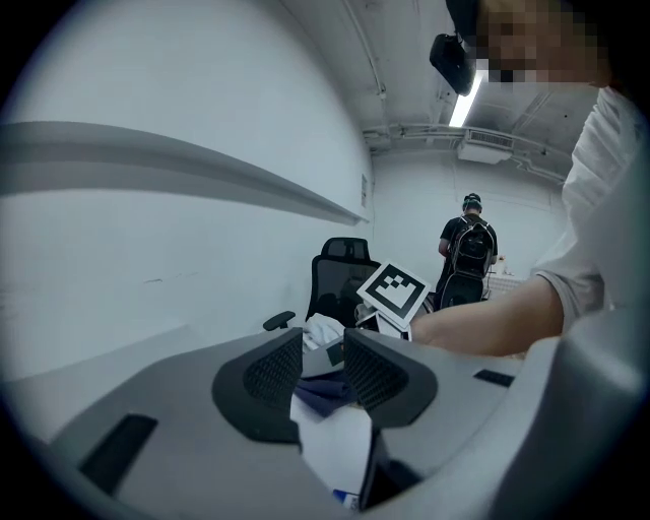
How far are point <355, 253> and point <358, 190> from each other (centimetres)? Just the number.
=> 145.8
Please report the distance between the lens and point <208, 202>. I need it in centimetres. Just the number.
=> 58.3
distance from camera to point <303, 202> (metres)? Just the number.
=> 1.224
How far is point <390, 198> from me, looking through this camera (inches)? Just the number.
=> 111.6
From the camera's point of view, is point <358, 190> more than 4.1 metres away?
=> No.
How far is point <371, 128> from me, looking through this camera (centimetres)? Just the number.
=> 198.1
